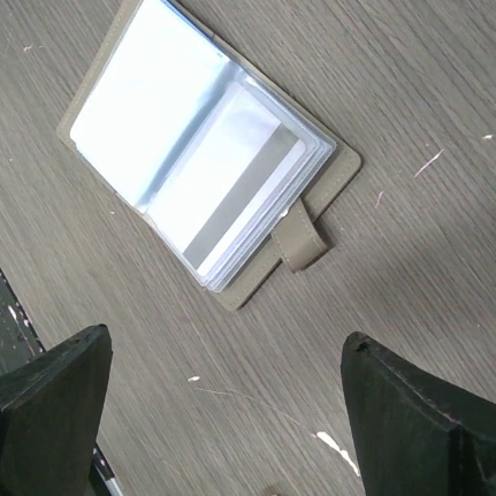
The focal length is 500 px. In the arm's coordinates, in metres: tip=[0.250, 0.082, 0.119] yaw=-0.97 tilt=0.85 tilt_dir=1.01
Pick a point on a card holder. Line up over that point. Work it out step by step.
Card holder: at (295, 246)
Going straight down, the gripper lands at: (318, 296)
Gap right in the image ~ -0.009 m
Gap up in the image ~ 0.026 m
Image right, in the arm's axes = (cos(yaw), sin(yaw)) = (cos(-0.97), sin(-0.97)) = (0.565, -0.825)
Image up, in the arm's axes = (-sin(yaw), cos(yaw)) = (0.825, 0.565)
Move = gap right * image right + gap up * image up = -0.009 * (0.565, -0.825) + 0.026 * (0.825, 0.565) = (0.016, 0.022) m
New position = tip + move = (0.250, 0.082) + (0.016, 0.022) = (0.266, 0.104) m
Length of the move = sqrt(0.016**2 + 0.022**2) = 0.027 m
Lined up already (within 0.02 m)? 0.027 >= 0.02, so no
